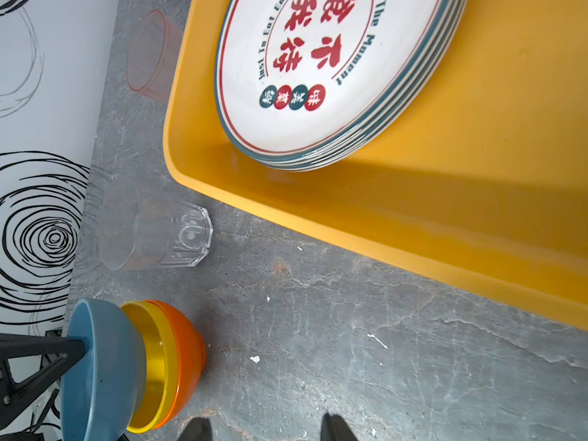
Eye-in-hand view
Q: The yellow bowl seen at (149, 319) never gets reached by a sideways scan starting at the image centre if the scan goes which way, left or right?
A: right
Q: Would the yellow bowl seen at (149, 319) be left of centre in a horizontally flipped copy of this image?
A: no
